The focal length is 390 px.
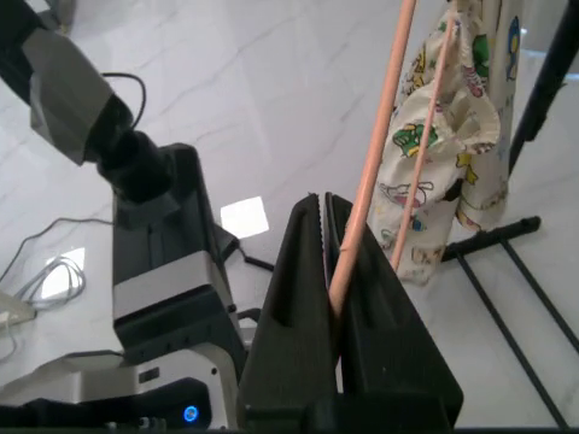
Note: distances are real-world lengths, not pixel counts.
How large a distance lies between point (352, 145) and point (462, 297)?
67.0 cm

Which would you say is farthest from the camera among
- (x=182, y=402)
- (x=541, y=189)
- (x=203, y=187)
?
(x=541, y=189)

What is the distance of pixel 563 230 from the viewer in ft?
3.808

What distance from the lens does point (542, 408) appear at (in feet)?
3.055

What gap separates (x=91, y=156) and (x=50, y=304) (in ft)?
3.533

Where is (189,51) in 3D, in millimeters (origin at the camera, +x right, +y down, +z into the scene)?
(-520, -873, 2055)

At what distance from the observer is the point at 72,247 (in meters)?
1.436

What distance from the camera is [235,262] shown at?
128.9 cm

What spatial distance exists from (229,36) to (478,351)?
184.3 centimetres

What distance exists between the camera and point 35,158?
1.781 metres

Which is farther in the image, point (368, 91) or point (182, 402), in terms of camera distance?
point (368, 91)

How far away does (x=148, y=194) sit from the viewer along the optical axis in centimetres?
55.9

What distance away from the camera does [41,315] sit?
4.277 ft

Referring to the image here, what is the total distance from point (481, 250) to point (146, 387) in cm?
105.4

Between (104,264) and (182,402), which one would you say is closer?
(182,402)

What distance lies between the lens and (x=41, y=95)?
41.7cm

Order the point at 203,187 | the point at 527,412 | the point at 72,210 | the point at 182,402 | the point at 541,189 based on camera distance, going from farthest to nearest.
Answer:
the point at 72,210 > the point at 541,189 > the point at 527,412 > the point at 203,187 > the point at 182,402

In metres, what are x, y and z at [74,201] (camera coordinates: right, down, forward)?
(-0.860, -0.061, 1.566)

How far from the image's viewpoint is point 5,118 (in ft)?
6.662

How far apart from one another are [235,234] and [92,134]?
0.903 metres

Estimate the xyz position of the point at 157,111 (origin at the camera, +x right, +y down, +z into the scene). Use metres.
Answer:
(-0.612, -0.492, 1.824)

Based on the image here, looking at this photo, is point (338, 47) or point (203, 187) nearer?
point (203, 187)

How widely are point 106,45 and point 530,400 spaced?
2.586 metres
